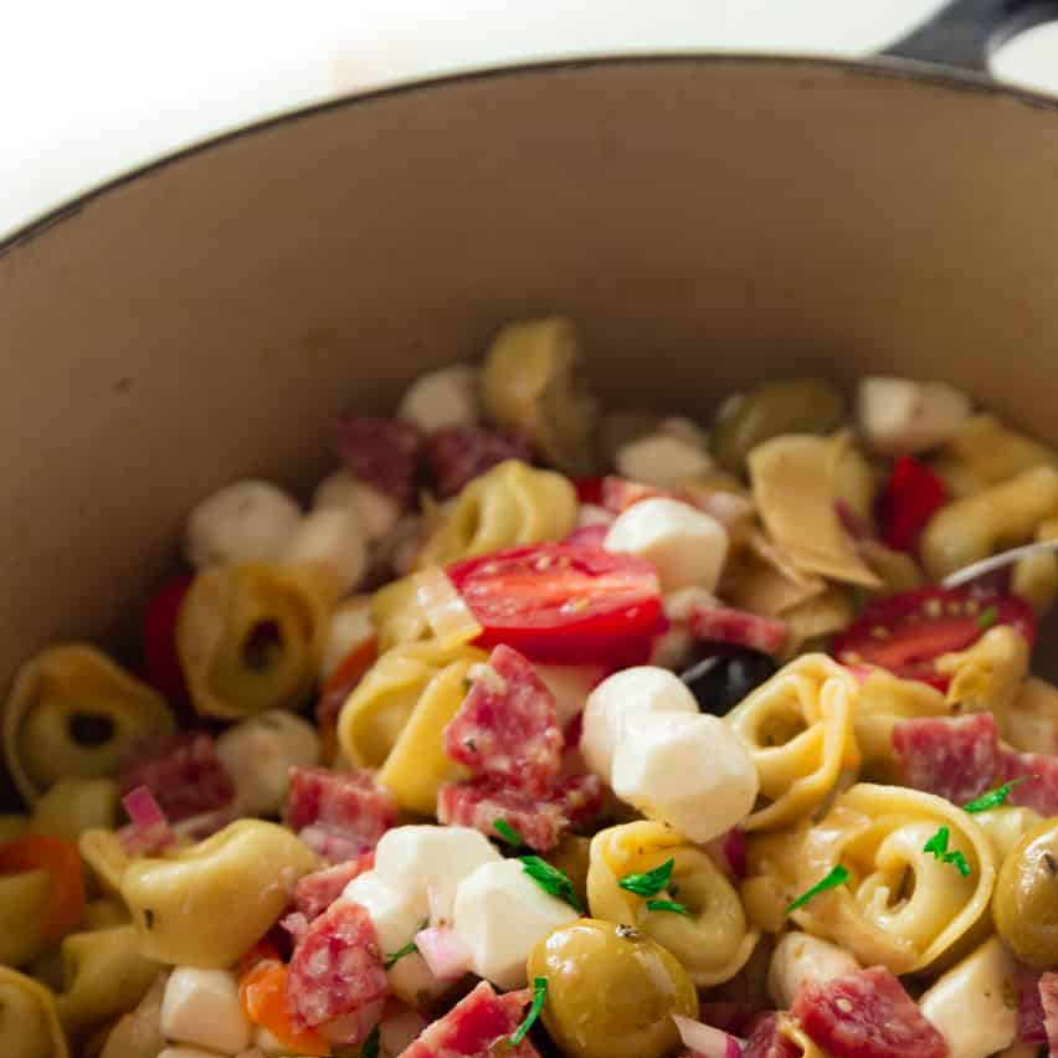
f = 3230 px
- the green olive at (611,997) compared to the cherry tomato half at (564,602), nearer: The green olive.
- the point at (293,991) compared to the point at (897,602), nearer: The point at (293,991).
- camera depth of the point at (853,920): 0.44 m.
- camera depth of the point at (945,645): 0.50 m.
